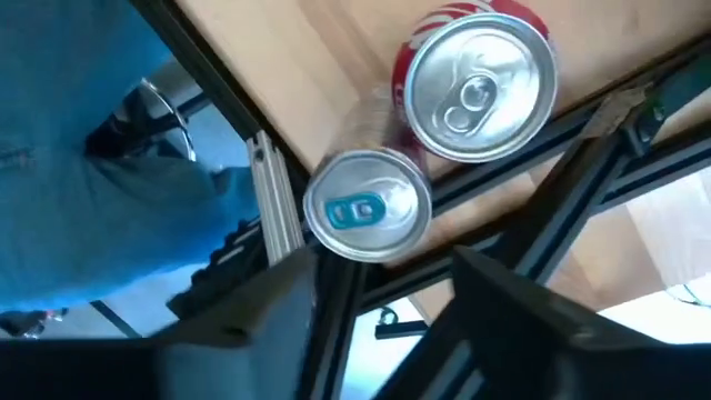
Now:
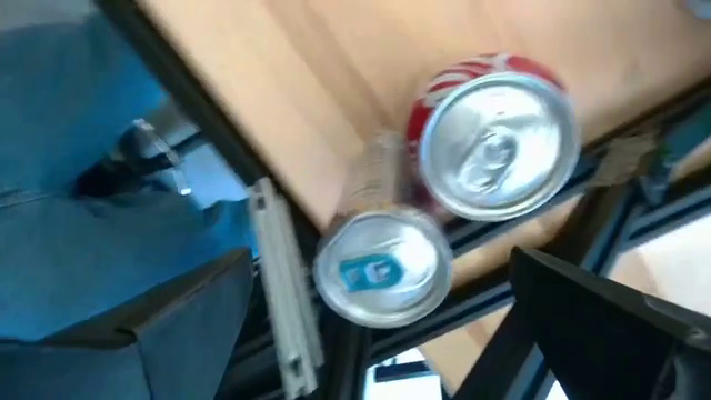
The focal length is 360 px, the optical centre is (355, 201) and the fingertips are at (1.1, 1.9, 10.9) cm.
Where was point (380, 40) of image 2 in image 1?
out of view
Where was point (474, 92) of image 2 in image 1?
[457, 33]
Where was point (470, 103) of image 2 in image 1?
[453, 45]
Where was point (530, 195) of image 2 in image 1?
[510, 137]
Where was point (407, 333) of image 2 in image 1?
[399, 283]
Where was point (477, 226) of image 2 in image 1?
[469, 178]
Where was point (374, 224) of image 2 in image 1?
[359, 163]
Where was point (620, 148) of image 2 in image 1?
[612, 101]
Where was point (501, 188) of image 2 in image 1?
[482, 130]
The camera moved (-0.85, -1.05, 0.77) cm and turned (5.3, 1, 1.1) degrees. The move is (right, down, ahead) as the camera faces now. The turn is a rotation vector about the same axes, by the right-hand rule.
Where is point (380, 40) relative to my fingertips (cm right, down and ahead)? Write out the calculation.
Same point in image 1: out of view, so can't triangulate
Depth ≈ 23.0 cm
Right of the camera = (x - centre x) * depth / focal length = (380 - 355) * 23.0 / 360 = 1.6 cm
Down from the camera = (y - centre y) * depth / focal length = (40 - 201) * 23.0 / 360 = -10.3 cm
Offset = (right, down, depth) - fingertips = (1.6, -10.3, 23.0) - (1.1, 1.9, 10.9) = (0.5, -12.2, 12.1) cm
Between the fingers? no
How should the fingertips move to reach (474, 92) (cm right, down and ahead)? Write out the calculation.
Same point in image 1: (457, 33)
Lens distortion: small
Without the rotation = (457, 33) rotated by (-5.3, -1, -1.1) degrees = (444, 71)
Parallax in x = 444 - 474 = -30 px
Pixels from centre = 444 - 355 = 89 px
Depth = (focal length * move right - pixels from centre * move ahead) / parallax = (360 * (-0.85) - 89 * 0.77) / (-30) = (-306 - 68.53) / (-30) = -374.53 / (-30) = 12.5 cm
Right of the camera = (x - centre x) * depth / focal length = (474 - 355) * 12.5 / 360 = 4.1 cm
Down from the camera = (y - centre y) * depth / focal length = (92 - 201) * 12.5 / 360 = -3.8 cm
Offset = (right, down, depth) - fingertips = (4.1, -3.8, 12.5) - (1.1, 1.9, 10.9) = (3.0, -5.7, 1.6) cm
Between the fingers? no
